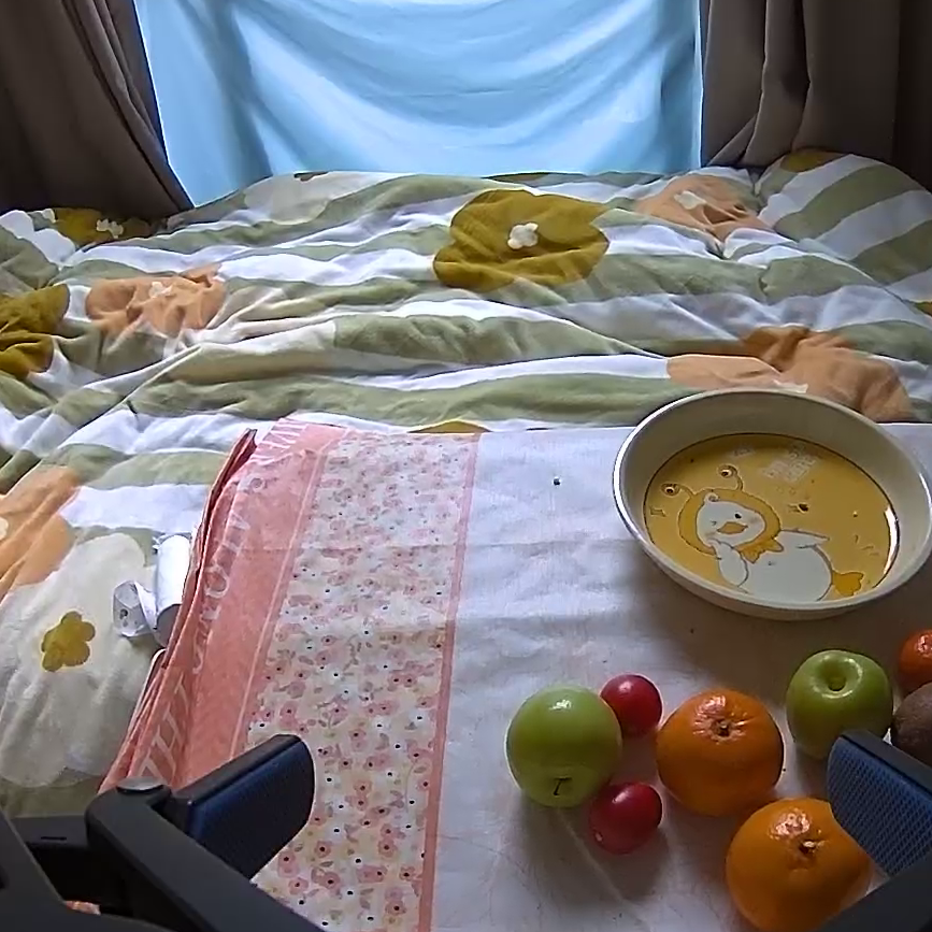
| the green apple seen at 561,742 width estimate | 5.1 cm |
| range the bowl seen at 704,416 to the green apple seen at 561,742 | 27.5 cm |
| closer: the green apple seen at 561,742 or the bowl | The green apple |
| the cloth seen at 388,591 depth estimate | 46.5 cm |
